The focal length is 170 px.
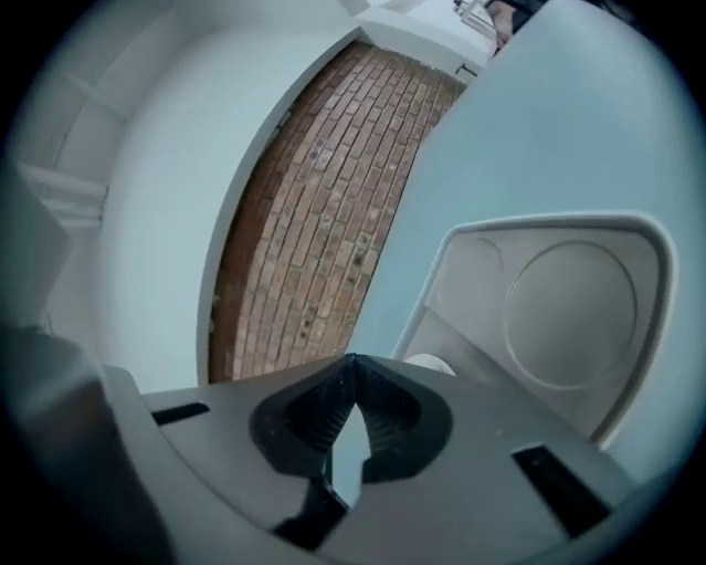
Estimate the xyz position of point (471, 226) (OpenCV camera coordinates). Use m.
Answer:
(0.142, -0.067, 0.169)

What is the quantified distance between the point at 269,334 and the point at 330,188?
753 mm

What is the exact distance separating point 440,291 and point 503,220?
11.3cm

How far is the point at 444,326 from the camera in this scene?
182 millimetres

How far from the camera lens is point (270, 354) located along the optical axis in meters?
0.775

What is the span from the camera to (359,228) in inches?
28.29

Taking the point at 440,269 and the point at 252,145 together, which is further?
the point at 252,145

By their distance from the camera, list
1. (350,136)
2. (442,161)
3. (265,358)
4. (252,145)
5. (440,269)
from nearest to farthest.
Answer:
(440,269) < (442,161) < (252,145) < (350,136) < (265,358)

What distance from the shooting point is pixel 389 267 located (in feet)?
1.839

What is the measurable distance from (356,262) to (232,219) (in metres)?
0.606

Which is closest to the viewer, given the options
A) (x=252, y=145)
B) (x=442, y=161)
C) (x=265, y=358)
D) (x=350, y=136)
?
(x=442, y=161)

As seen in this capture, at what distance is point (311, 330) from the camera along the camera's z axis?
0.767m

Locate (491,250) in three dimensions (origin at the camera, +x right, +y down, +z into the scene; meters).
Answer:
(0.139, -0.032, 0.137)

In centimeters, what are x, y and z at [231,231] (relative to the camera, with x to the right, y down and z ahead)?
(-58.6, -24.1, 68.4)

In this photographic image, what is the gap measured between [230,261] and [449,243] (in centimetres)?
88.0

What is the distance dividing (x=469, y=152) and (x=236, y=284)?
97.0 centimetres

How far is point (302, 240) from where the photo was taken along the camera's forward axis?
71.2cm

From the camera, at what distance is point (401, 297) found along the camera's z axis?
38.4 cm

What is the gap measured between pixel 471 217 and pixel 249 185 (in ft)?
2.934

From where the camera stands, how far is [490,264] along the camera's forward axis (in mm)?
135

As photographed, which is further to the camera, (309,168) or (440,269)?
(309,168)

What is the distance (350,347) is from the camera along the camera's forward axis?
0.707 meters

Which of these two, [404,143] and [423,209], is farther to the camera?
[404,143]
